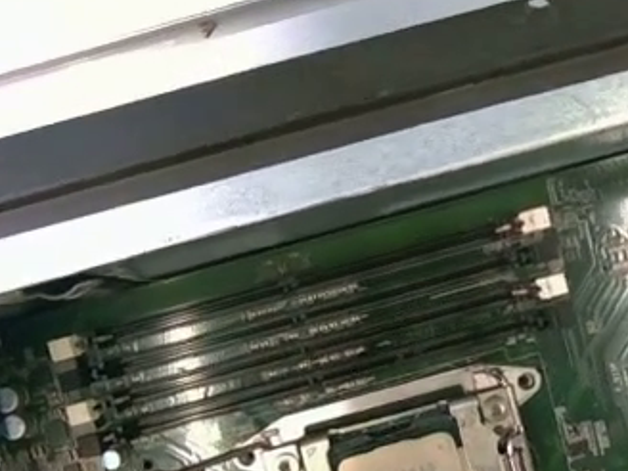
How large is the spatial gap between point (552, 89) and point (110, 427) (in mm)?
187

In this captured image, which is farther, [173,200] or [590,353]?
[590,353]

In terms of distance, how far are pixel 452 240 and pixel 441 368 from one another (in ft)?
0.137

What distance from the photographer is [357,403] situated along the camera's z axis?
0.243m

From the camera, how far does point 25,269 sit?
0.101 metres

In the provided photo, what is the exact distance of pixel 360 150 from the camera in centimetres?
9.9

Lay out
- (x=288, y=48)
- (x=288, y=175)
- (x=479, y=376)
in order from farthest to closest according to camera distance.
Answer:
1. (x=288, y=48)
2. (x=479, y=376)
3. (x=288, y=175)

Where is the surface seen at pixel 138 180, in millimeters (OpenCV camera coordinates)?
(-22, -7, 100)

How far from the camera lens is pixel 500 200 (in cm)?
24.5

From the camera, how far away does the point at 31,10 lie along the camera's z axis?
28.7 centimetres

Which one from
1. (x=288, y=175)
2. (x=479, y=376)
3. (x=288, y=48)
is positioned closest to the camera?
(x=288, y=175)

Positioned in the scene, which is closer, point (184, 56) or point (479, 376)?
point (479, 376)

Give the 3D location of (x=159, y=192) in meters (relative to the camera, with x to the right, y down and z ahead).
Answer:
(-0.019, -0.005, 0.100)

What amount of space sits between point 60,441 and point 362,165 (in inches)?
7.60

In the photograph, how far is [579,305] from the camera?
24.2 centimetres

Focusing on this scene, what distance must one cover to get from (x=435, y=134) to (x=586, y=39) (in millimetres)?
23

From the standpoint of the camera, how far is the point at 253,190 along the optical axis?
0.327ft

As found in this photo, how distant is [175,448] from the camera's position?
249 mm

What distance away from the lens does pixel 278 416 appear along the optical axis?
0.246m

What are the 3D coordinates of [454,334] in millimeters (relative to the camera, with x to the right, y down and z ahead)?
(46, 32, 242)

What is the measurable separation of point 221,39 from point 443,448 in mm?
163

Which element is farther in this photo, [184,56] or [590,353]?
[184,56]

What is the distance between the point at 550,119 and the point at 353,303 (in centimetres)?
15.4
